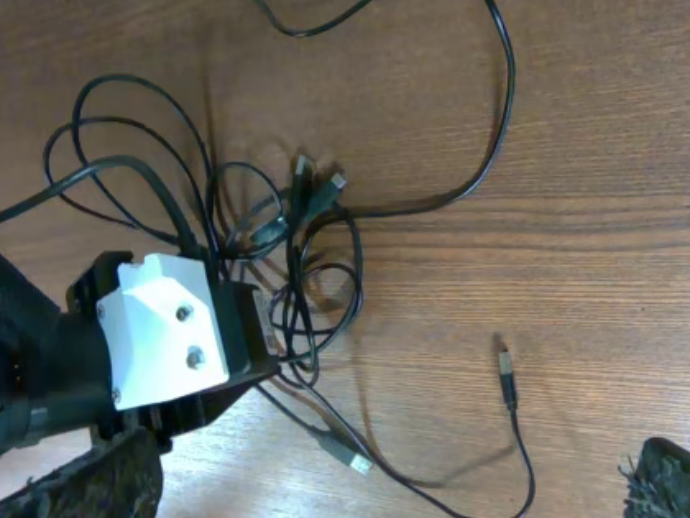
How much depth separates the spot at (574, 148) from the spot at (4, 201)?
9.6 inches
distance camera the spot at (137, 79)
16.1 inches
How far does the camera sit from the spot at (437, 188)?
12.1 inches
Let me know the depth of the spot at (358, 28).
12.5 inches
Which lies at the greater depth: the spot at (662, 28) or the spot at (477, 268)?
The spot at (477, 268)
